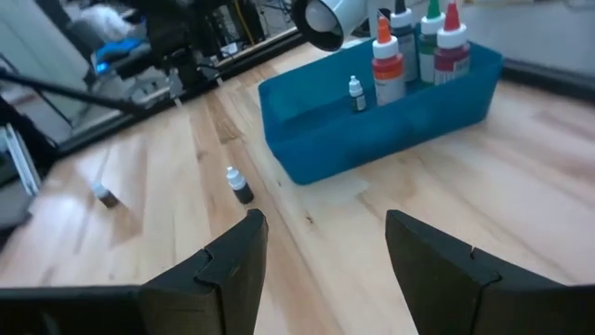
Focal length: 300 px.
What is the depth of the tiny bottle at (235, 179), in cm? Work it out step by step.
Real size: about 4.9 cm
Endpoints: (228, 166), (248, 202)
Apparent size = sqrt((248 - 228)^2 + (202 - 166)^2) = 41 px
Depth = focal length * real size / apparent size = 300 * 4.9 / 41 = 35.9 cm
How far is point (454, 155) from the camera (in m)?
0.310
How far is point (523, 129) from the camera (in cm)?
30.7
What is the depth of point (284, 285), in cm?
26.2
